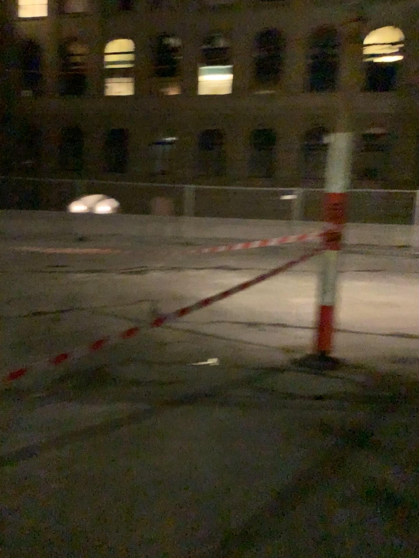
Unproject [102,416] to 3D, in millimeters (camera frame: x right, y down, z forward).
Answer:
(-684, 926, 2996)

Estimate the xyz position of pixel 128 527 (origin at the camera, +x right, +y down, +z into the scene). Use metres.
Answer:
(-0.34, 1.09, 1.98)

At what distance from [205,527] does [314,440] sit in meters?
0.98

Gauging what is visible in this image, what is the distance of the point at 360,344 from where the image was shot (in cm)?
461

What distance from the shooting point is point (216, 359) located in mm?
4078

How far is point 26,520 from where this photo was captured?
201cm

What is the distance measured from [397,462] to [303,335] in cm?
234

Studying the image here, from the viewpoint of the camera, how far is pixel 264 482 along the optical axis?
7.58 ft

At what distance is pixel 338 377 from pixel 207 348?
1.23 metres

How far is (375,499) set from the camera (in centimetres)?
219

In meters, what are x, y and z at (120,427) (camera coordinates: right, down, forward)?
(-0.54, 0.95, 2.86)

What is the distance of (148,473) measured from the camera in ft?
7.79

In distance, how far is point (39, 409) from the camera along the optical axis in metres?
3.08

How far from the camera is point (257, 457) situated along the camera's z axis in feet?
8.28

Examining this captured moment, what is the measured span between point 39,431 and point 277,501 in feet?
4.88

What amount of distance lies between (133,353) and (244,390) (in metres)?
1.23

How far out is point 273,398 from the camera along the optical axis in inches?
130
